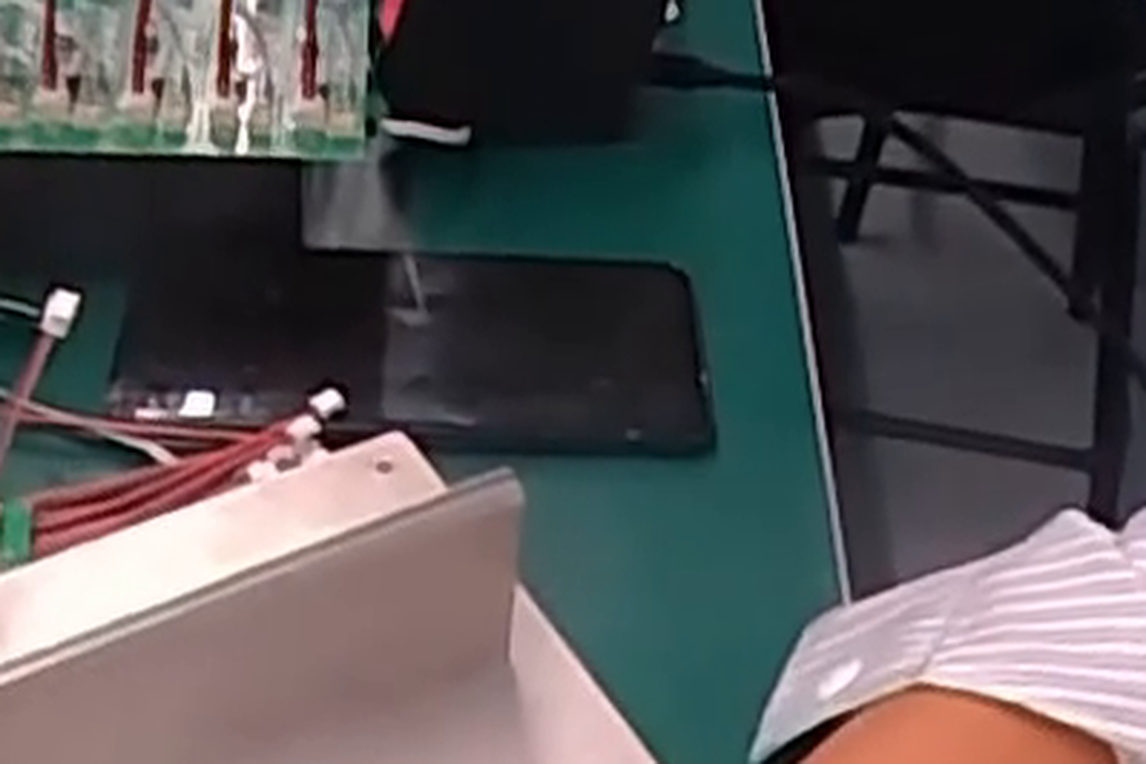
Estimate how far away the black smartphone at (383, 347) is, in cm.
48.9
